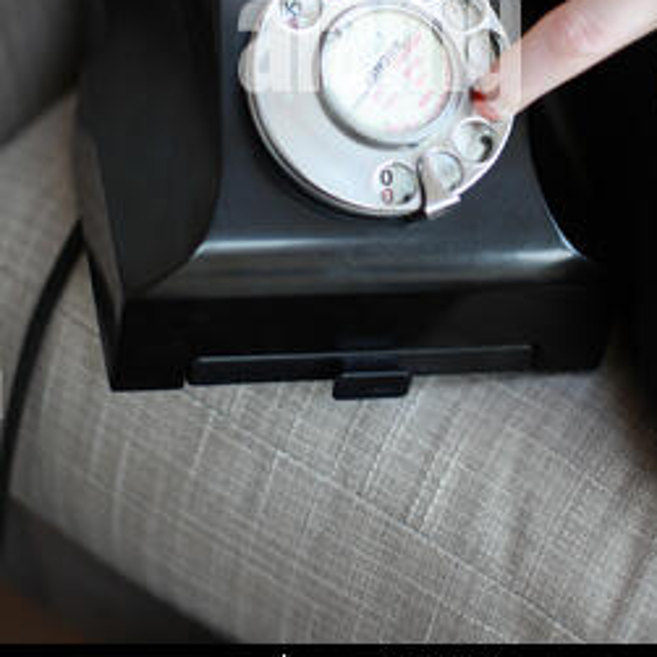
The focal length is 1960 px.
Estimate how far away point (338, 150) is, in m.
0.55
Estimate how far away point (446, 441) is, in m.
0.58
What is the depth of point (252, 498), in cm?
58.5
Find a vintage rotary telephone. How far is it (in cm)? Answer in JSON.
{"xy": [307, 103], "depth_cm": 54.7}
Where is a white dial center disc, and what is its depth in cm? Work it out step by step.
Location: (386, 74)
Opposite edges: (349, 11), (420, 137)
Size in pixels = sqrt((420 - 349)^2 + (137 - 11)^2) = 145 px
Physical size: about 4.1 cm
Depth = focal length * physical size / size in pixels = 1960 * 4.1 / 145 = 55.4 cm
